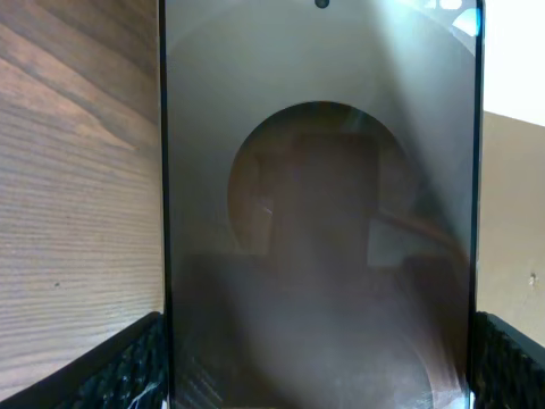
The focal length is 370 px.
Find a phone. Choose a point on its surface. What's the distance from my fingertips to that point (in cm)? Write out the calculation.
Where the fingertips would meet: pixel (320, 335), depth ≈ 9.5 cm
Phone: pixel (323, 90), depth ≈ 8.5 cm
Ahead = object depth − fingertip depth = 8.5 − 9.5 = -1.0 cm
Right of the fingertips ≈ 0.1 cm
Down from the fingertips ≈ -6.0 cm
Total distance = √(ahead² + right² + down²) = √((-1.0)² + 0.1² + (-6.0)²) = 6.1 cm
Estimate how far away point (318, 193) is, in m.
0.089
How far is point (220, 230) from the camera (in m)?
0.089
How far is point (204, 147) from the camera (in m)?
0.085
